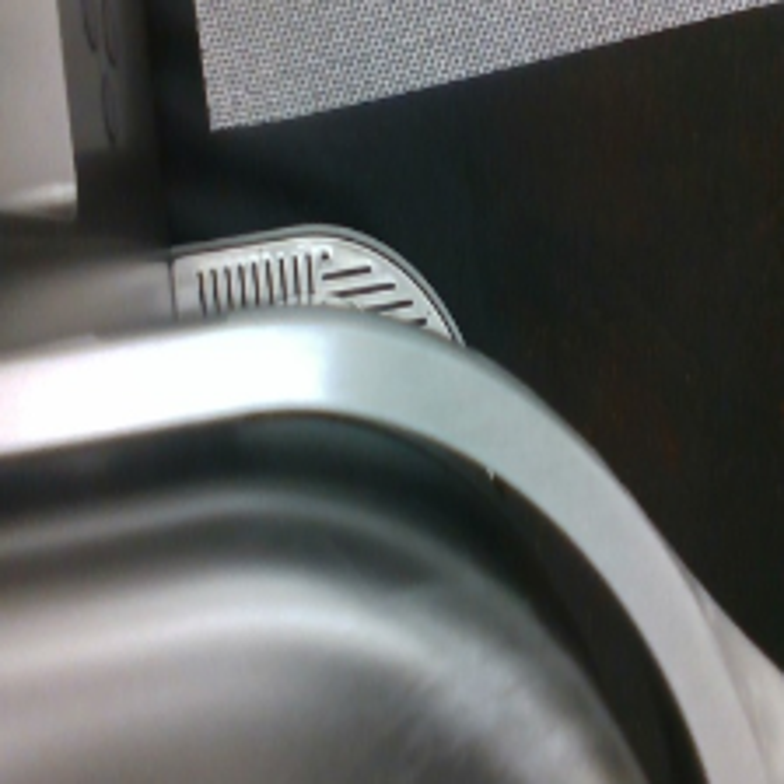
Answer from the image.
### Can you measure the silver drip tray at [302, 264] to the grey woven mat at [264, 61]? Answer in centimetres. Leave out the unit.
7

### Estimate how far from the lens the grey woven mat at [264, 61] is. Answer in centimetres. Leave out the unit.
38

